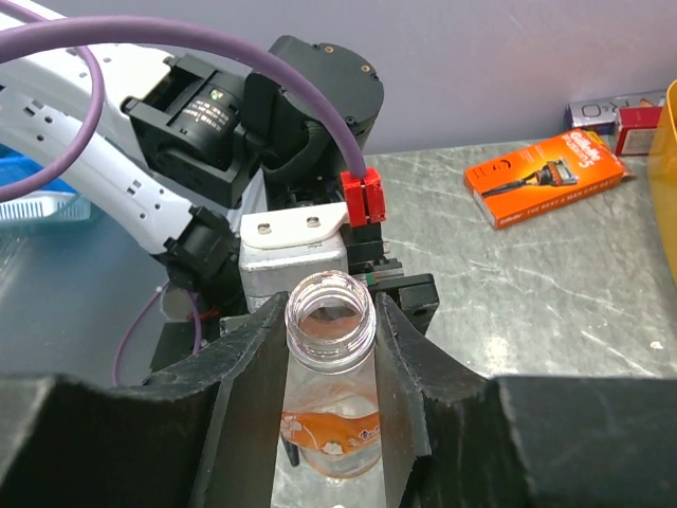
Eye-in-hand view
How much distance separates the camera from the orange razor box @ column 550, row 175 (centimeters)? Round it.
56 centimeters
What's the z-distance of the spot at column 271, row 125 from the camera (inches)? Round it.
9 inches
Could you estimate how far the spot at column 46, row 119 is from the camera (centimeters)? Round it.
37 centimeters
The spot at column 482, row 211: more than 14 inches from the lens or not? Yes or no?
yes
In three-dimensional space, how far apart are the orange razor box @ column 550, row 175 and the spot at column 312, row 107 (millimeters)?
478 millimeters
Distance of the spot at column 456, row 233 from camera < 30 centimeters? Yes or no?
no
